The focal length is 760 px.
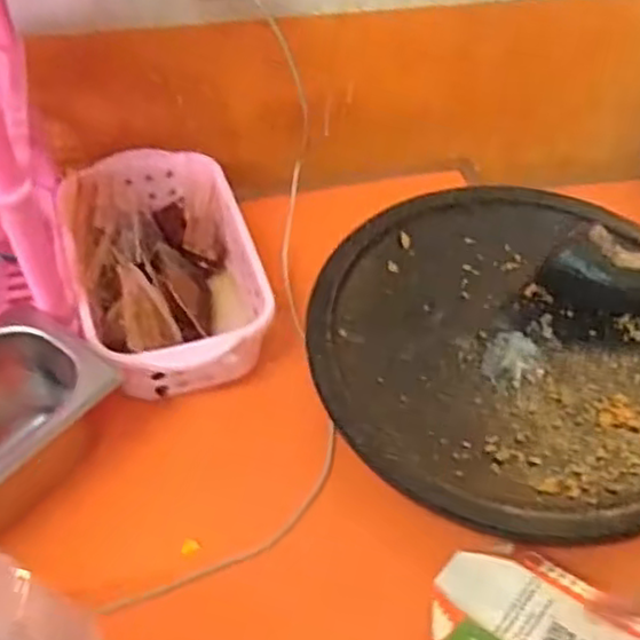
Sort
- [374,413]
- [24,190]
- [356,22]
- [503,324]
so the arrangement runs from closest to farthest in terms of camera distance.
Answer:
[24,190], [374,413], [503,324], [356,22]

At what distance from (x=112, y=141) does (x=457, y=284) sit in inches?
15.37

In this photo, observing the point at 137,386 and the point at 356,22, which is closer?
the point at 137,386

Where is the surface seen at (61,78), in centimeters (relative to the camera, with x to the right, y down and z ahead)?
(-24.5, -22.8, 74.4)

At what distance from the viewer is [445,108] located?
0.907 m

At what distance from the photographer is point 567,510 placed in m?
0.513

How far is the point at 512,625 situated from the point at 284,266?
0.361 m

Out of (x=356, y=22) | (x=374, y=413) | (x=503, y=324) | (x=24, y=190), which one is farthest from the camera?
(x=356, y=22)

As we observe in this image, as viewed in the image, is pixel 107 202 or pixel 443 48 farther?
pixel 443 48

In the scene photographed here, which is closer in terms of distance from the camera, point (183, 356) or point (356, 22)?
point (183, 356)

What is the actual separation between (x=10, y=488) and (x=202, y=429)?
0.498 ft

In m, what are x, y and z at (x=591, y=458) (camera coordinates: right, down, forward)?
(0.203, 0.104, 0.561)

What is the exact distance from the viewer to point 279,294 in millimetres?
675

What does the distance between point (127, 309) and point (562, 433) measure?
1.136ft

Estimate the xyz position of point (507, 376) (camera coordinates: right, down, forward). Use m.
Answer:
(0.153, 0.046, 0.616)

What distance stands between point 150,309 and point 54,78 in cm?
28.7

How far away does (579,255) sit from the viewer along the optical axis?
0.634 meters

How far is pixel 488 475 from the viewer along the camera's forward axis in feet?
1.779

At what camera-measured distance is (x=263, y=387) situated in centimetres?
65.2

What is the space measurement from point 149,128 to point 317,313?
0.313 metres

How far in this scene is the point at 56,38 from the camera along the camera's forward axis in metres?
0.716

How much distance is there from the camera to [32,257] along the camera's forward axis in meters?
0.529

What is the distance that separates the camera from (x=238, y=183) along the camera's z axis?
2.823 ft
